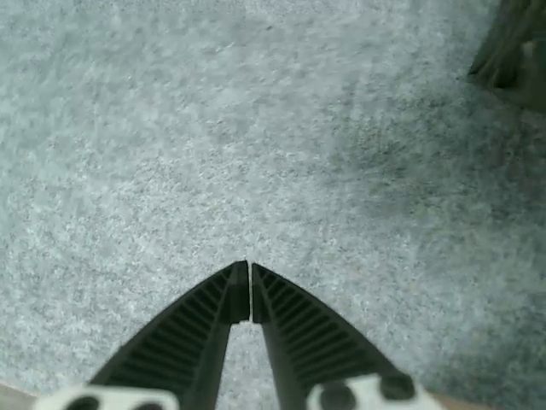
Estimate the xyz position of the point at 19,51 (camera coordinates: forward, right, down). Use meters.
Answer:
(0.189, -0.120, -0.073)

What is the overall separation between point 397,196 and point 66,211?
0.17 m

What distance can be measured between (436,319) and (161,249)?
14.4cm

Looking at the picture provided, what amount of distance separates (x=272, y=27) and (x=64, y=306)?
0.602 ft

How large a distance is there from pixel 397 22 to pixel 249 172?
91mm

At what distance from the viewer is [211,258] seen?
7.99 inches

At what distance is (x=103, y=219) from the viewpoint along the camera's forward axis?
205 millimetres

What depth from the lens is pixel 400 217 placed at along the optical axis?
184mm

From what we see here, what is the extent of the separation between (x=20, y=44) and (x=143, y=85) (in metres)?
0.07

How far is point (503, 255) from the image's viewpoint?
18.5 centimetres

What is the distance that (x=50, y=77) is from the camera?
19.0cm

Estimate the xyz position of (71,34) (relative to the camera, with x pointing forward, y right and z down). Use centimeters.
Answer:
(18.4, -9.2, -7.8)

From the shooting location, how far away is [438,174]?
0.585 ft

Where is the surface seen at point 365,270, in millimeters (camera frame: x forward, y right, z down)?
(190, 49, 34)

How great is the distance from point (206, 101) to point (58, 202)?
0.10 metres

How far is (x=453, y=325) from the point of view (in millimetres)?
194

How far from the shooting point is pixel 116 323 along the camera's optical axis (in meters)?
0.22

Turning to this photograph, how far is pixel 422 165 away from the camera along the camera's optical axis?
0.18 metres
